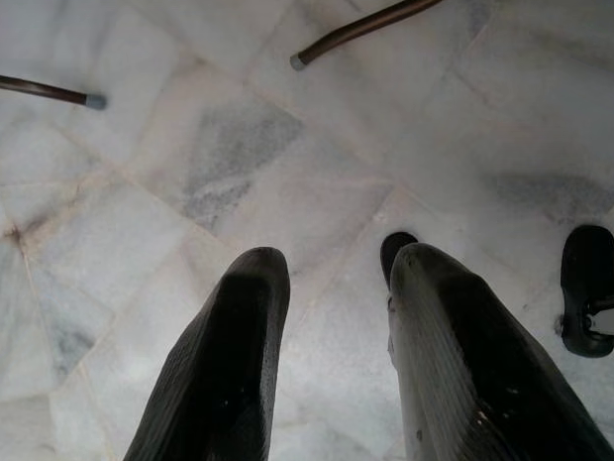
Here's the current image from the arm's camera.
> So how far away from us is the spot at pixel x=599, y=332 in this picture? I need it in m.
about 0.580 meters
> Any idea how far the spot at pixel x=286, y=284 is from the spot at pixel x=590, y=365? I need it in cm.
about 71.0 centimeters
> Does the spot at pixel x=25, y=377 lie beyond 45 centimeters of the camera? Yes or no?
yes
